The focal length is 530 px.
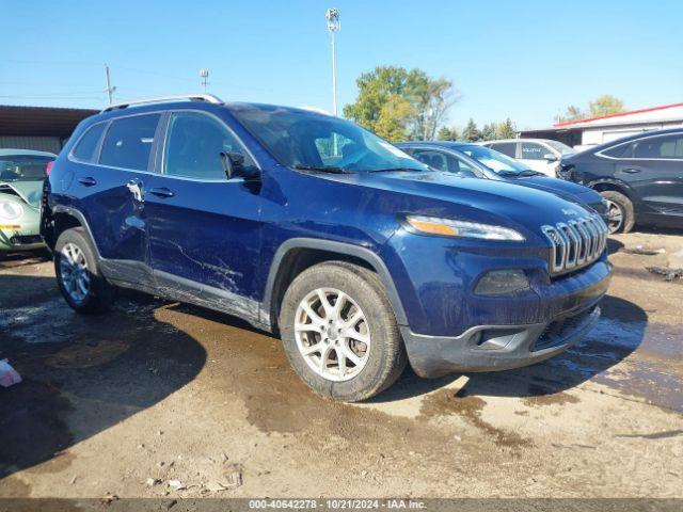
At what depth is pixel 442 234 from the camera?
2695 millimetres

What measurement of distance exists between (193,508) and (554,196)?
109 inches

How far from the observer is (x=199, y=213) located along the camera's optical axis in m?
3.55

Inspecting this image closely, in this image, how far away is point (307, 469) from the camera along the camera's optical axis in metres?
2.55

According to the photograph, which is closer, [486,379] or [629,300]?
[486,379]

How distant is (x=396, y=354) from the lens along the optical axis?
288 cm

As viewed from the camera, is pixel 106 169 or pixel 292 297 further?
pixel 106 169

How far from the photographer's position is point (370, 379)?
2967mm

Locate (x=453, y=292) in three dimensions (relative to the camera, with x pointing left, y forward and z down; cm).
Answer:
(-56, 265, 18)

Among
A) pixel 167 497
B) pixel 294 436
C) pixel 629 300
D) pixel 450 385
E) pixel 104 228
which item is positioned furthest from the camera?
pixel 629 300

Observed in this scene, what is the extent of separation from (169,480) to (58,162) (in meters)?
3.58

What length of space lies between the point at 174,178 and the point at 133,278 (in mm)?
968

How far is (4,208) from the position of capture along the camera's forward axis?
7.20 m

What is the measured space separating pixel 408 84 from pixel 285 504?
76.9m

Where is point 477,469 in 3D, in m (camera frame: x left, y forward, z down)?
(-0.65, 2.54, 1.03)

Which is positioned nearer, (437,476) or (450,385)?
(437,476)

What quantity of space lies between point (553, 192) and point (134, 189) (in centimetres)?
310

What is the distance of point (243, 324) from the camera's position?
460 centimetres

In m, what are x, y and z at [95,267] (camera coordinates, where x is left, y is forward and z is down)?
(2.11, 4.53, 0.10)

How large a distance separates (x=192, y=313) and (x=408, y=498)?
315cm

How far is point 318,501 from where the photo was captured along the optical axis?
2.32 metres

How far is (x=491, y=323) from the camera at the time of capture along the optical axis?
8.75 feet

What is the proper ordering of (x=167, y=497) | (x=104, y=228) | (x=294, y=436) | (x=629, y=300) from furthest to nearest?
1. (x=629, y=300)
2. (x=104, y=228)
3. (x=294, y=436)
4. (x=167, y=497)
